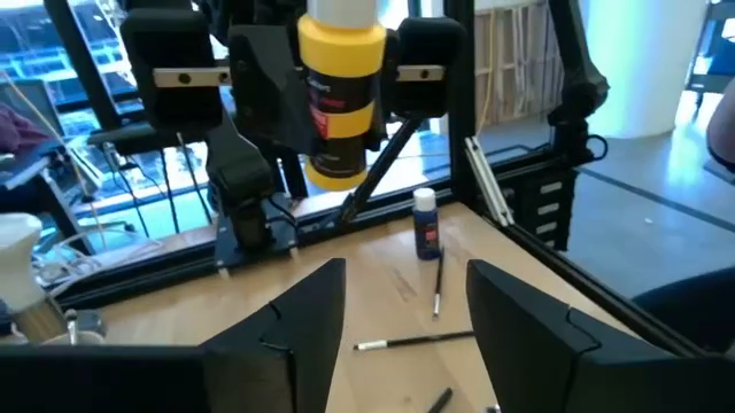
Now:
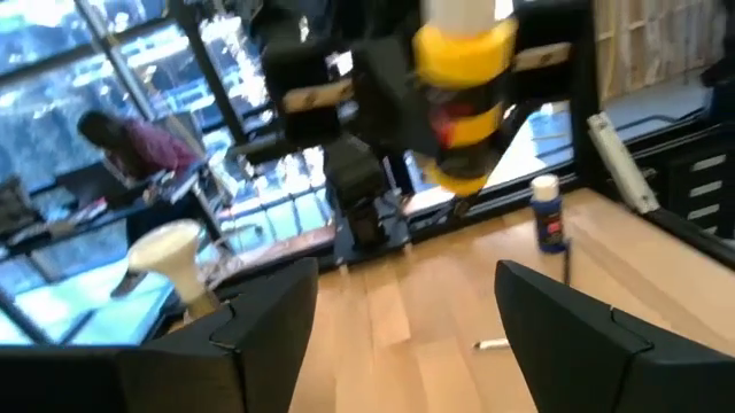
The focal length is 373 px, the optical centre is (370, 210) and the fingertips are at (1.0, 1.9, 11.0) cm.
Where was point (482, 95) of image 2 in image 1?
[360, 94]
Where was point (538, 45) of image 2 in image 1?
[418, 63]
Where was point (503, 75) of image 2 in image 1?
[378, 75]
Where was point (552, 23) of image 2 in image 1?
[430, 41]
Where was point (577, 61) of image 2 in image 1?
[453, 85]
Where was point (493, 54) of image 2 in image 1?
[369, 52]
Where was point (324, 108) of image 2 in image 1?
[199, 87]
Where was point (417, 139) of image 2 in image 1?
[295, 134]
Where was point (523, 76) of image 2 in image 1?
[404, 87]
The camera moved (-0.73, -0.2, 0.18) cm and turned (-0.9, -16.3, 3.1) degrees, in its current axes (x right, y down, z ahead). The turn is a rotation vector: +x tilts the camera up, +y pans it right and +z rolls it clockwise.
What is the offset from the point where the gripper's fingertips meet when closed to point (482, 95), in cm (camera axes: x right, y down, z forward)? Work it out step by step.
Same point in image 1: (360, 94)
Lens distortion: small
Without the rotation = (360, 94) rotated by (0.9, 16.3, -3.1) degrees = (462, 82)
Shift in x = 462 - 482 = -20 px
Pixels from centre = 462 - 370 = 92 px
Depth = (focal length × move right - pixels from centre × move ahead) / shift = (373 × (-0.73) - 92 × 0.18) / (-20) = (-272.29 - 16.56) / (-20) = -288.85 / (-20) = 14.4 cm
Right of the camera = (x - centre x) × depth / focal length = (482 - 370) × 14.4 / 373 = 4.3 cm
Down from the camera = (y - centre y) × depth / focal length = (95 - 210) × 14.4 / 373 = -4.4 cm
Offset = (right, down, depth) - fingertips = (4.3, -4.4, 14.4) - (1.0, 1.9, 11.0) = (3.3, -6.3, 3.4) cm
Would closing now pinch that exact spot? no
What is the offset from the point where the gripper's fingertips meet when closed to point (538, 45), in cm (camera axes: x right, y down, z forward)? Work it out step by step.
Same point in image 1: (418, 63)
Lens distortion: small, but the point shifts too little to triangulate reliably
Estimated depth ≈ 21.5 cm
Right of the camera = (x - centre x) × depth / focal length = (538 - 370) × 21.5 / 373 = 9.7 cm
Down from the camera = (y - centre y) × depth / focal length = (45 - 210) × 21.5 / 373 = -9.5 cm
Offset = (right, down, depth) - fingertips = (9.7, -9.5, 21.5) - (1.0, 1.9, 11.0) = (8.7, -11.4, 10.5) cm
Would closing now pinch that exact spot? no
